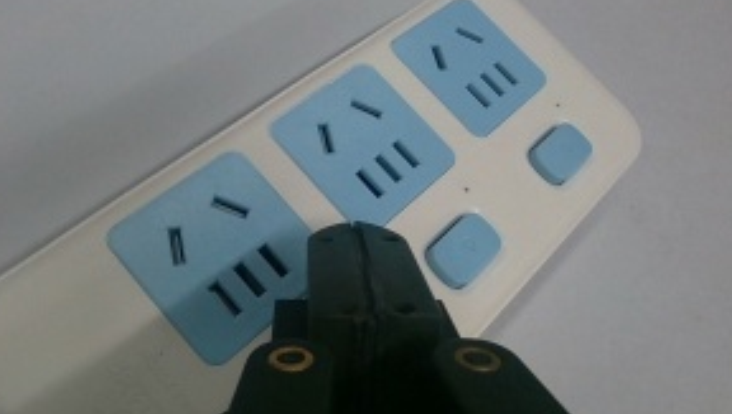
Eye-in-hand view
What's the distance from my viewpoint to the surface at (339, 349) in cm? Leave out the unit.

7.7

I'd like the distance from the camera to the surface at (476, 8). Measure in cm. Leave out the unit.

16.2

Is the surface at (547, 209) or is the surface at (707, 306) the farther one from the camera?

surface at (707, 306)

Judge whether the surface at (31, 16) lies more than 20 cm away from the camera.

No

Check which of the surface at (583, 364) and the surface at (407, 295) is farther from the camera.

surface at (583, 364)

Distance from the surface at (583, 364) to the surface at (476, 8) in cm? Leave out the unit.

10.6

